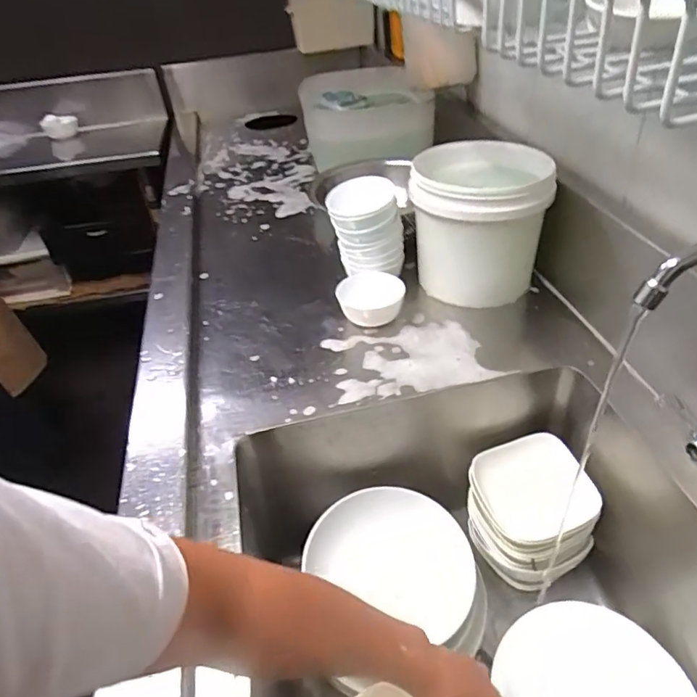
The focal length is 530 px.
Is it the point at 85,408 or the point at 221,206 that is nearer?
the point at 221,206

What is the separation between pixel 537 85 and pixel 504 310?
1.608 ft

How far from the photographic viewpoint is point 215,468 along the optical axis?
660 mm

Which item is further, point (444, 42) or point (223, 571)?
point (444, 42)

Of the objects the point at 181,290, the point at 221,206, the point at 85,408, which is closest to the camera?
the point at 181,290

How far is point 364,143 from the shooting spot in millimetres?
1194

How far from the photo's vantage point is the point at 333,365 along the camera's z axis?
788 mm

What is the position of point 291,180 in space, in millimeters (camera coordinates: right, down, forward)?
(-140, -419, 1342)

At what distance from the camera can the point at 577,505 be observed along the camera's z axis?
2.230 feet

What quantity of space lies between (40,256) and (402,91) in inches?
48.91

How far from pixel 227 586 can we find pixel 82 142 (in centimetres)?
178.0

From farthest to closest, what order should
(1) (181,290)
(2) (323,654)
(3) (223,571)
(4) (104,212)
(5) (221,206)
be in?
(4) (104,212) > (5) (221,206) > (1) (181,290) > (2) (323,654) > (3) (223,571)

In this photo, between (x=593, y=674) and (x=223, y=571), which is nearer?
(x=223, y=571)

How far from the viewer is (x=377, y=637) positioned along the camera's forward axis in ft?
1.480

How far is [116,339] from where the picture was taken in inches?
76.61

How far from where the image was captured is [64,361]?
1959mm

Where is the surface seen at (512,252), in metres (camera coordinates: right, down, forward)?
(0.253, -0.147, 0.810)

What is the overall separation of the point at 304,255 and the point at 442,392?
52.0 cm

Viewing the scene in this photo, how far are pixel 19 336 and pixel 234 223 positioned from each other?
827 millimetres

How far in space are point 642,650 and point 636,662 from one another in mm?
18

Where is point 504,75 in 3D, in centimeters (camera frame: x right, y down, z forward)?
(30.3, -52.9, 102.3)

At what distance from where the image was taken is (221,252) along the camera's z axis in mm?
1103

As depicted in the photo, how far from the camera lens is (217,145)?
5.432ft
